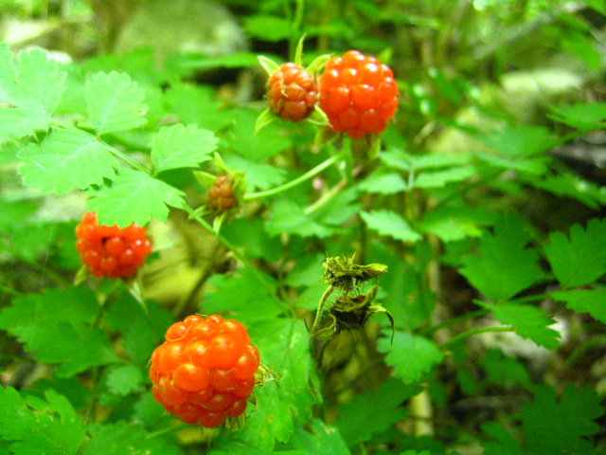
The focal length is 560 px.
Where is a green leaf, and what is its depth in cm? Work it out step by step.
Pixel: (286, 385)
Opposite edges: (270, 450), (290, 319)
Size in the image = √((290 - 270)² + (450 - 319)²) = 133 px
True size ≈ 2.1 cm
Depth = focal length × true size / size in the image = 560 × 2.1 / 133 = 8.8 cm
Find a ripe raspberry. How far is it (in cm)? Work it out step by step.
Pixel: (204, 370)
Opposite edges: (181, 419), (229, 319)
Size in the image = √((229 - 181)² + (419 - 319)²) = 111 px
True size ≈ 1.6 cm
Depth = focal length × true size / size in the image = 560 × 1.6 / 111 = 8.1 cm
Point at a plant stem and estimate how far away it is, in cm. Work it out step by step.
Pixel: (239, 257)
Opposite edges: (184, 203), (291, 312)
Size in the image = √((291 - 184)² + (312 - 203)²) = 153 px
True size ≈ 2.7 cm
Depth = focal length × true size / size in the image = 560 × 2.7 / 153 = 9.9 cm
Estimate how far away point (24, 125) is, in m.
0.086
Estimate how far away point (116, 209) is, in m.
0.086
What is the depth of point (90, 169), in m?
0.087
